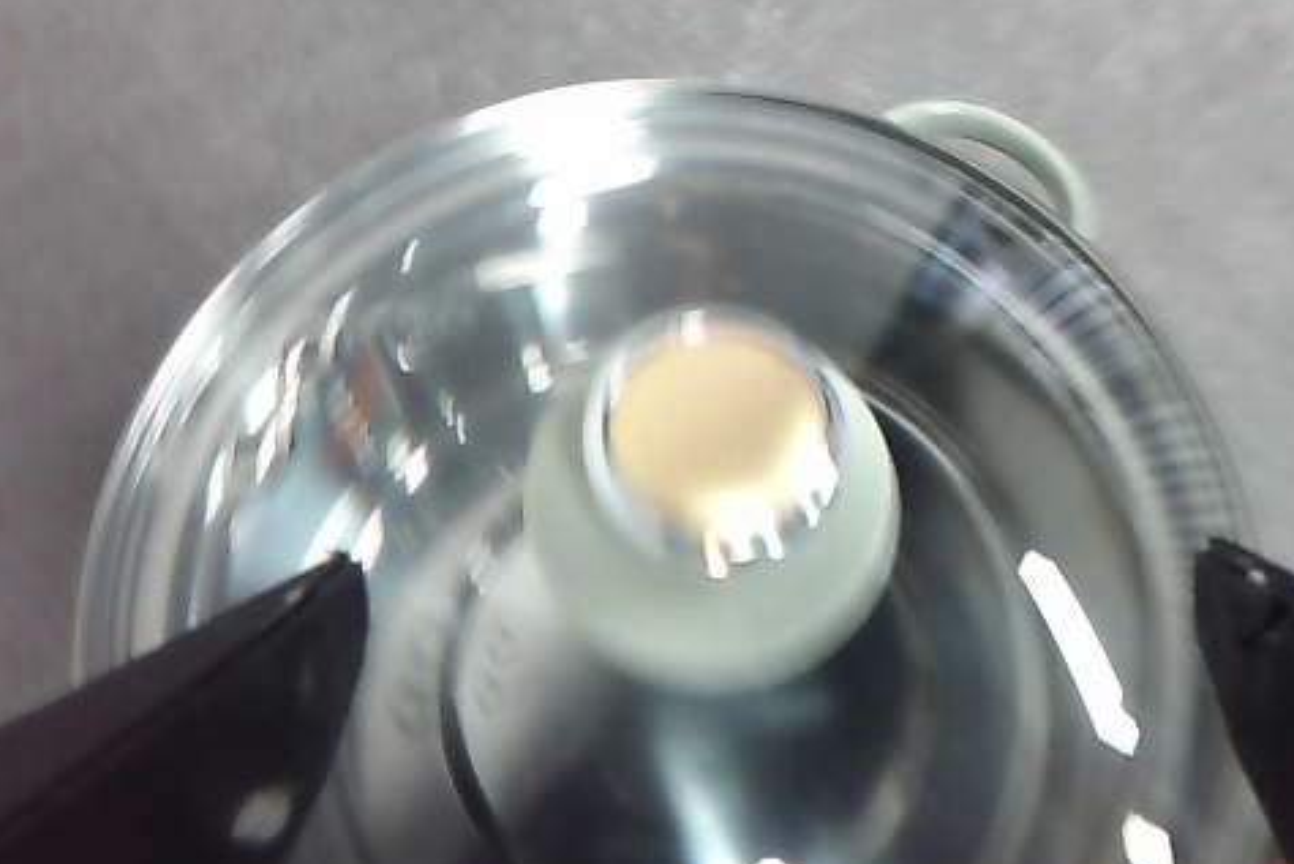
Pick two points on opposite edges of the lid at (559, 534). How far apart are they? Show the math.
True span ~ 24.8 cm
Endpoints: (93, 534), (1243, 534)
Span in pixels = 1243 - 93 = 1150 px
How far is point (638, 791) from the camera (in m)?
0.340
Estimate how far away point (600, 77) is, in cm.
50.5
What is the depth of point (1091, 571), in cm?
31.2
